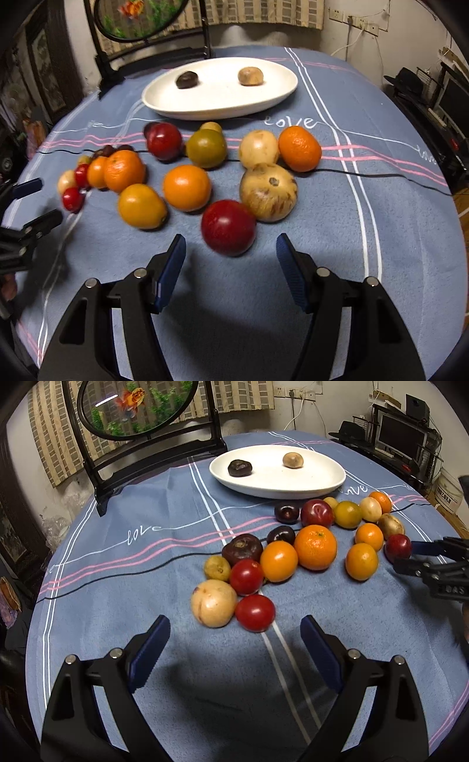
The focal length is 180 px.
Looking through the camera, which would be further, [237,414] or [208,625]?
[237,414]

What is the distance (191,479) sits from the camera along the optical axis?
13.31 inches

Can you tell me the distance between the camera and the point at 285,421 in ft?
2.857

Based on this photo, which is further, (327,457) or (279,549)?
(327,457)

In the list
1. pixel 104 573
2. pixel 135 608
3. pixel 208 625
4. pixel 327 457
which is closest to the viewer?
pixel 208 625

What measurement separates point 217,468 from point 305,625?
310 mm

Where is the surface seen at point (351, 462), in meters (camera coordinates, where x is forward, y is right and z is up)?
(0.331, 0.301, 0.270)

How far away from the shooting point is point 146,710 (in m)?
0.102

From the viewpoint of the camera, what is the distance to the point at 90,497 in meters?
0.410

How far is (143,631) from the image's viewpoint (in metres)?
0.150

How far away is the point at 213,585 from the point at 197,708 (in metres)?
0.102

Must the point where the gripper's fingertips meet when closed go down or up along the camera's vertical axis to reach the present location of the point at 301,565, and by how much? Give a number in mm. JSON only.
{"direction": "up", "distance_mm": 37}

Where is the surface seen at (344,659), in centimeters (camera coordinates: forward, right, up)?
(6.5, 5.2, -4.4)

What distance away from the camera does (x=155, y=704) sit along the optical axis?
0.106 metres

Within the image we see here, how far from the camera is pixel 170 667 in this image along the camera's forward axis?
5.03 inches

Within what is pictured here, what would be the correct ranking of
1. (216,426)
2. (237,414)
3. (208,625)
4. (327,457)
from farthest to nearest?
(237,414) → (216,426) → (327,457) → (208,625)

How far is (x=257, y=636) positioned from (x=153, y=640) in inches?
3.31

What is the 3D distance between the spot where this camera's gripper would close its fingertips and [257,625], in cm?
2.0

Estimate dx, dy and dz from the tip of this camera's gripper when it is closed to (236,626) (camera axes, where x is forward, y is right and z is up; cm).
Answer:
(1.7, 0.2, -1.6)

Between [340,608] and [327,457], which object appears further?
[327,457]

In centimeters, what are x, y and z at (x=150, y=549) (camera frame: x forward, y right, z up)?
(21.6, -10.9, 2.3)

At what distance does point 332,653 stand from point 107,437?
531mm

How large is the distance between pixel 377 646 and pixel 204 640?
15.6 centimetres

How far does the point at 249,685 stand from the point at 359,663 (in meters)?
0.086

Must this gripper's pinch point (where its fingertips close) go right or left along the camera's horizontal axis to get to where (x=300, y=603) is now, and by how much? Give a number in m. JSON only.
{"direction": "right", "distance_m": 0.061}

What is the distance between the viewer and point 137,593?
7.04 inches

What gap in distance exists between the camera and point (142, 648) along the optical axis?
75 mm
